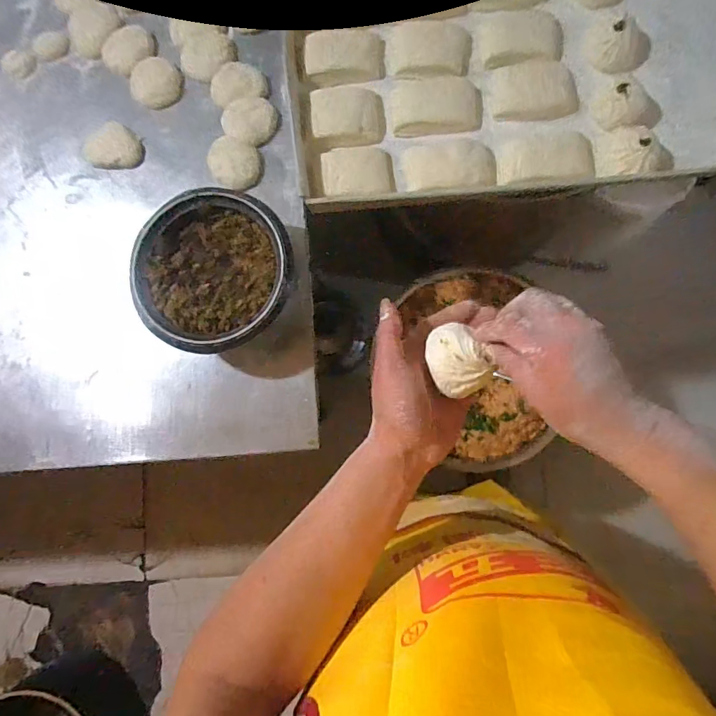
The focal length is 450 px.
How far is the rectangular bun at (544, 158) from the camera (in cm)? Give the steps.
Endpoints: (495, 162), (593, 154)
Real span ≈ 12.0 cm
Apparent span = √((593 - 495)² + (162 - 154)²) = 98 px
Distance from the camera = focal length · real span / apparent span = 450 · 12.0 / 98 = 55.1 cm
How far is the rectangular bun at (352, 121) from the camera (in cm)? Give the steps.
Endpoints: (309, 118), (385, 118)
Real span ≈ 9.7 cm
Apparent span = 385 - 309 = 76 px
Distance from the camera = focal length · real span / apparent span = 450 · 9.7 / 76 = 57.4 cm
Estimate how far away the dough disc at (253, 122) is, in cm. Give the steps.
Endpoints: (220, 122), (279, 122)
Real span ≈ 8.2 cm
Apparent span = 279 - 220 = 59 px
Distance from the camera = focal length · real span / apparent span = 450 · 8.2 / 59 = 62.5 cm
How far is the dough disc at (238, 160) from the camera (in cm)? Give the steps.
Endpoints: (207, 163), (263, 163)
Real span ≈ 7.7 cm
Apparent span = 263 - 207 = 56 px
Distance from the camera = focal length · real span / apparent span = 450 · 7.7 / 56 = 61.9 cm
